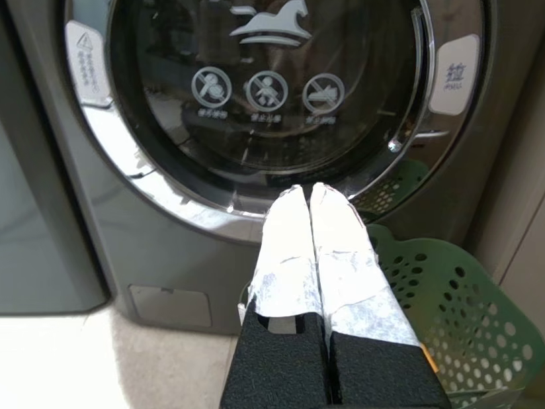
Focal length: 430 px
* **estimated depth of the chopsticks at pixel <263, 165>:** Not in frame
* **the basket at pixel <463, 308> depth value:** 28.2 inches
